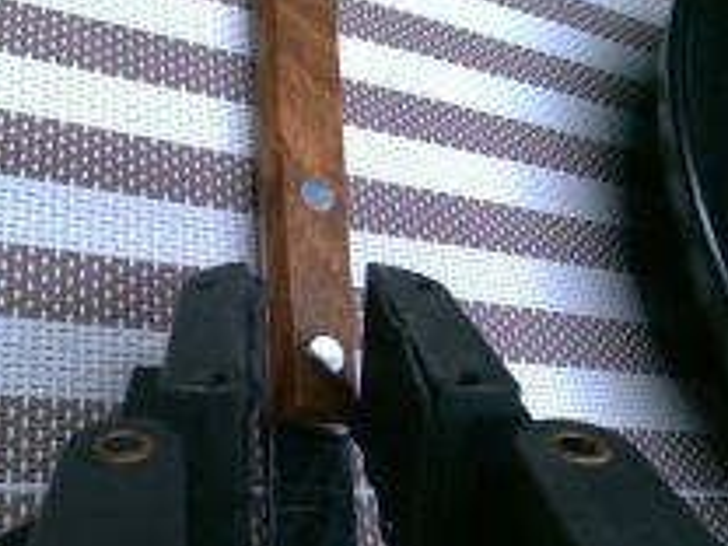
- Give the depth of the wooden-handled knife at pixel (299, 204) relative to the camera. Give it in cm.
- I'd say 10.5cm.
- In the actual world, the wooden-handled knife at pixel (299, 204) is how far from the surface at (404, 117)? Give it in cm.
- roughly 5.8cm
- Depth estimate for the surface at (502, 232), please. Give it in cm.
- About 15.7cm from the camera.
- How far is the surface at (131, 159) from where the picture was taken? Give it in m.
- The depth is 0.119m.
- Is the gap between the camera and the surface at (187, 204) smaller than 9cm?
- nope
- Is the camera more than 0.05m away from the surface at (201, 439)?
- yep
